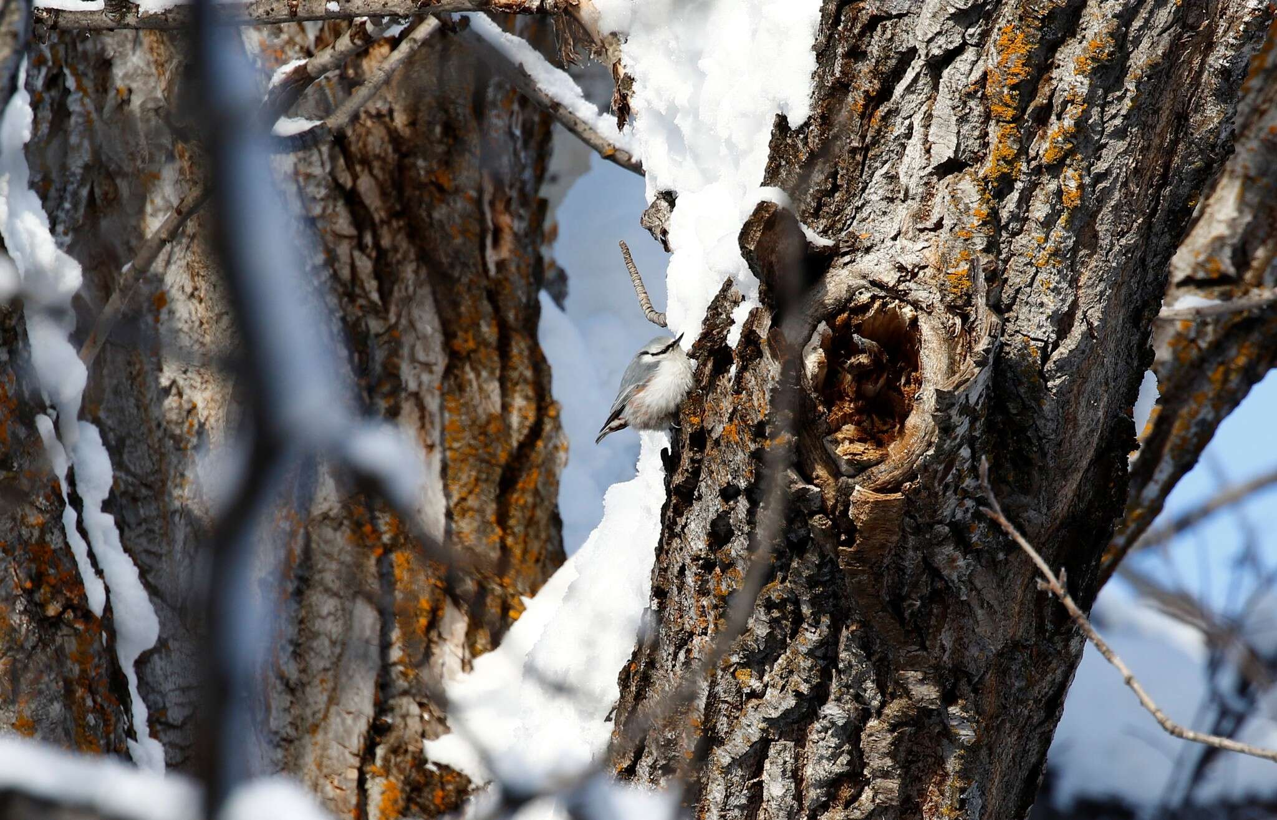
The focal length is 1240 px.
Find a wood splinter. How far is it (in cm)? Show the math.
Location: (641, 290)
Opposite edges: (621, 240), (658, 326)
Size in pixels = sqrt((658 - 621)^2 + (326 - 240)^2) = 94 px
Actual size ≈ 8.5 cm
Depth = focal length * actual size / size in pixels = 1240 * 8.5 / 94 = 112.1 cm
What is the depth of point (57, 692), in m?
1.134
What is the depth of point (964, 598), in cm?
89.3
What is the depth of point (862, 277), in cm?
87.1
